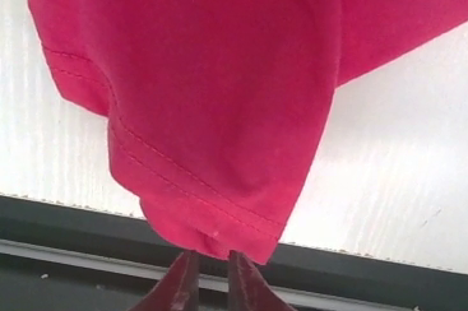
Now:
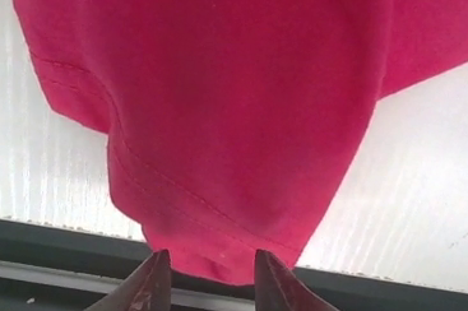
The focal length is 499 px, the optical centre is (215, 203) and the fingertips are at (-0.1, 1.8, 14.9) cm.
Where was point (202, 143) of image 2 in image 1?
[187, 121]
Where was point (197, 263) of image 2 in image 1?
[190, 235]
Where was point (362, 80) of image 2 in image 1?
[323, 66]
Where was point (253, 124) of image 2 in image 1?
[232, 105]
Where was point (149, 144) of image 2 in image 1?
[141, 122]
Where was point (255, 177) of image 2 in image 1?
[235, 153]
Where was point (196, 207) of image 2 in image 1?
[184, 179]
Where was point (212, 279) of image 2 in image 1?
[205, 254]
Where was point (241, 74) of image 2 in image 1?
[220, 61]
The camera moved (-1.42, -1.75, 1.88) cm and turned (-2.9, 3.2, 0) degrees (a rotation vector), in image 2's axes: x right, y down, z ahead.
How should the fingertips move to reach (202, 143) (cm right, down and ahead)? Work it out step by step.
Match in image 1: (187, 121)
Lens distortion: small
With the camera's turn undone = (187, 121) rotated by (2.9, -3.2, 0) degrees = (159, 94)
Parallax in y = 94 - 143 = -49 px
Pixels from centre = 94 - 203 = -109 px
Depth = (focal length × move down - pixels from centre × move ahead) / parallax = (499 × (-1.75) - (-109) × 1.88) / (-49) = (-873.25 - (-204.92)) / (-49) = -668.33 / (-49) = 13.6 cm
Right of the camera = (x - centre x) × depth / focal length = (202 - 215) × 13.6 / 499 = -0.4 cm
Down from the camera = (y - centre y) × depth / focal length = (143 - 203) × 13.6 / 499 = -1.6 cm
From the fingertips = (right, down, depth) - fingertips = (-0.4, -1.6, 13.6) - (-0.1, 1.8, 14.9) = (-0.3, -3.4, -1.3) cm
Between the fingers? no
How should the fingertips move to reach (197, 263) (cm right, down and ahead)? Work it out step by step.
Match in image 1: (190, 235)
Lens distortion: small
With the camera's turn undone = (190, 235) rotated by (2.9, -3.2, 0) degrees = (162, 210)
Parallax in y = 210 - 263 = -53 px
Pixels from centre = 210 - 203 = 7 px
Depth = (focal length × move down - pixels from centre × move ahead) / parallax = (499 × (-1.75) - 7 × 1.88) / (-53) = (-873.25 - 13.16) / (-53) = -886.41 / (-53) = 16.7 cm
Right of the camera = (x - centre x) × depth / focal length = (197 - 215) × 16.7 / 499 = -0.6 cm
Down from the camera = (y - centre y) × depth / focal length = (263 - 203) × 16.7 / 499 = 2.0 cm
From the fingertips = (right, down, depth) - fingertips = (-0.6, 2.0, 16.7) - (-0.1, 1.8, 14.9) = (-0.5, 0.2, 1.8) cm
Between the fingers? maybe
